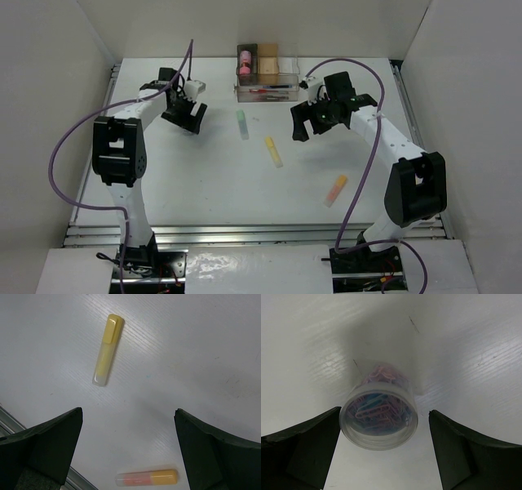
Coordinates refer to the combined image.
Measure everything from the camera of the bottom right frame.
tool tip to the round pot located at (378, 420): 0.02 m
